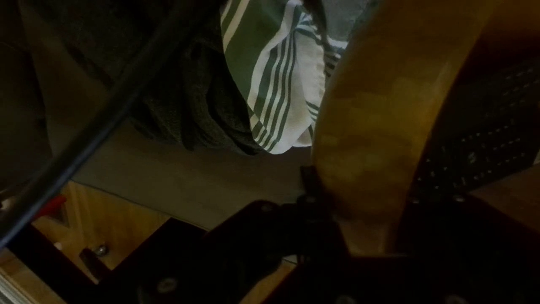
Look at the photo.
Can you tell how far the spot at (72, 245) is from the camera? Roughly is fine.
208 cm.
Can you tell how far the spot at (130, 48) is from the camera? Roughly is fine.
45 cm.
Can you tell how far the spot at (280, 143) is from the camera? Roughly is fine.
46 cm.
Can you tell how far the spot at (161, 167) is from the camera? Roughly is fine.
68 cm.
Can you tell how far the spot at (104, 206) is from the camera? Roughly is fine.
177 cm.
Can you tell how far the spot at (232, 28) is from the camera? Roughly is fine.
37 cm.
